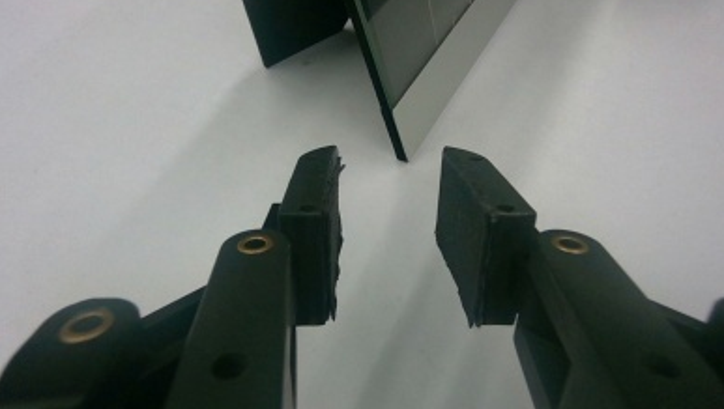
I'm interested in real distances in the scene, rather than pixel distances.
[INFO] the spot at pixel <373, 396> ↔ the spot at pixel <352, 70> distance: 15 cm
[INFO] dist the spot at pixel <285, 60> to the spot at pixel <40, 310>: 15 cm
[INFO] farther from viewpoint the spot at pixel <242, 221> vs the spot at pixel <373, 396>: The spot at pixel <242, 221>
